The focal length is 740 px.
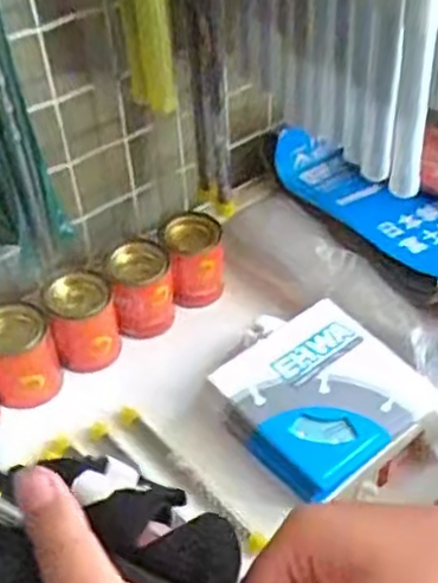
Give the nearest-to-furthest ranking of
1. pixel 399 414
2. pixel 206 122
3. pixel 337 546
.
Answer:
1. pixel 337 546
2. pixel 399 414
3. pixel 206 122

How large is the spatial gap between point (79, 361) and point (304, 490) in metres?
0.221

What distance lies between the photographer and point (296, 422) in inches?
20.87

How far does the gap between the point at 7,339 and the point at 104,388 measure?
0.124 m

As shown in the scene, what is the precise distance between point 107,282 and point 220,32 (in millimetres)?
227

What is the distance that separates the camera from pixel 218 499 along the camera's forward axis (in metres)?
0.532

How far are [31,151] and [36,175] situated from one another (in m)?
0.017

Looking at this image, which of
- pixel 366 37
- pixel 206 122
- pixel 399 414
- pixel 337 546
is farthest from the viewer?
pixel 206 122

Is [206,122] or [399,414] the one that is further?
[206,122]

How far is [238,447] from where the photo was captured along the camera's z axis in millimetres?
559

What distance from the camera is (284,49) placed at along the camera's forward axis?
1.939 feet

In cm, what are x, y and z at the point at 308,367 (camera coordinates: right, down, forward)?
(6.9, 5.9, 56.6)

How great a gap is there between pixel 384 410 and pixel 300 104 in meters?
0.252

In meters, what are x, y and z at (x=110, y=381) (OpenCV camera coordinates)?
(-0.097, 0.083, 0.686)

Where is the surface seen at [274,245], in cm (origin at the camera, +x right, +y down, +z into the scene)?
(5.1, -4.1, 68.5)

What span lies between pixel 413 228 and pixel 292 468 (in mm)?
266

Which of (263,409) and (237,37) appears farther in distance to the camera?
(237,37)

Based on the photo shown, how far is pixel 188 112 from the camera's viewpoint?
646mm

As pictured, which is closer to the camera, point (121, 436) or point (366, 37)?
point (366, 37)

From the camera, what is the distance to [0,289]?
64.7cm

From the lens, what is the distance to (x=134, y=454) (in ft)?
1.821

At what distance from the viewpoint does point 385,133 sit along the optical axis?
1.693ft

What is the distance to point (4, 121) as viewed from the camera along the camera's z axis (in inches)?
19.24
